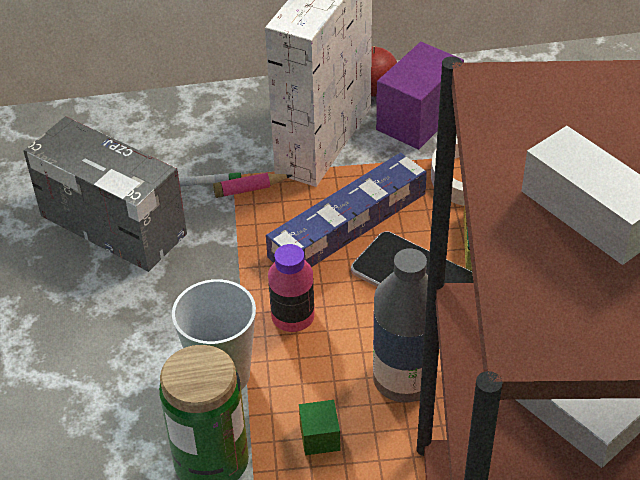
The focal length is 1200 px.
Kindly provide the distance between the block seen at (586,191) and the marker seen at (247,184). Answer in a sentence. The block seen at (586,191) and the marker seen at (247,184) are 2.5 feet apart.
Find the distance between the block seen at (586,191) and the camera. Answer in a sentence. Looking through the camera, the block seen at (586,191) is about 2.3 feet away.
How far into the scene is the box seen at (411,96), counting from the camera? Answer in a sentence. The distance from the camera to the box seen at (411,96) comes out to 4.6 feet.
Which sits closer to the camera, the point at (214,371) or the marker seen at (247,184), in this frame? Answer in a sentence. Between the marker seen at (247,184) and the point at (214,371), the nearer to the camera turns out to be the point at (214,371).
